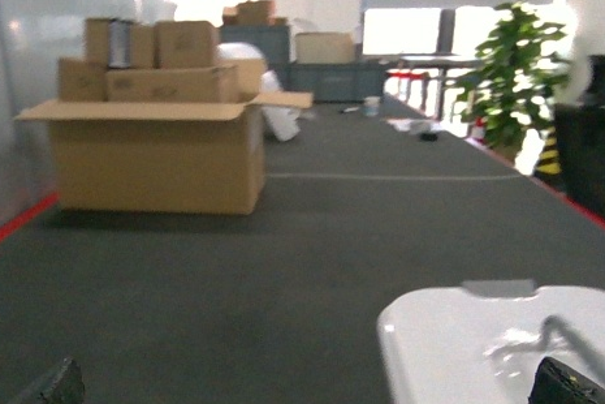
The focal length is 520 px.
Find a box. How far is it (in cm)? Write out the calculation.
Position in the image: (189, 44)
Opposite edges: (158, 44), (217, 44)
Span in pixels = 217 - 158 = 59 px
Real span ≈ 13.3 cm
Distance from the camera = focal length · real span / span in pixels = 520 · 13.3 / 59 = 117.2 cm
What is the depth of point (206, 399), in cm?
60.2
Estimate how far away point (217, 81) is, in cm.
109.2
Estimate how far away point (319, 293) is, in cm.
84.2
